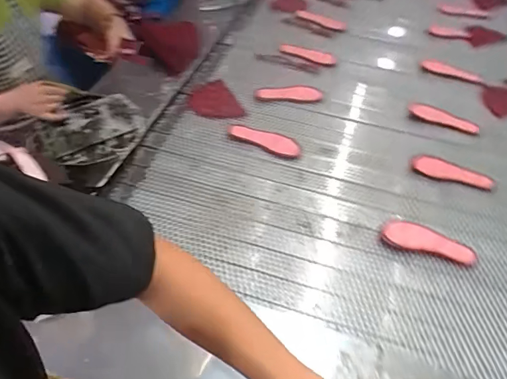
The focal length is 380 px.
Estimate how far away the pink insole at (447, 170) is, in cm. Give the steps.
Edge pixels: (410, 161), (494, 184)
True span ≈ 23.6 cm
Span in pixels = √((494 − 410)² + (184 − 161)²) = 87 px
Depth = focal length × true span / span in pixels = 380 × 23.6 / 87 = 103.1 cm
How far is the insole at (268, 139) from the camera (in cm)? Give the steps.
Edge pixels: (228, 128), (300, 152)
True span ≈ 22.5 cm
Span in pixels = √((300 − 228)² + (152 − 128)²) = 76 px
Depth = focal length × true span / span in pixels = 380 × 22.5 / 76 = 112.5 cm
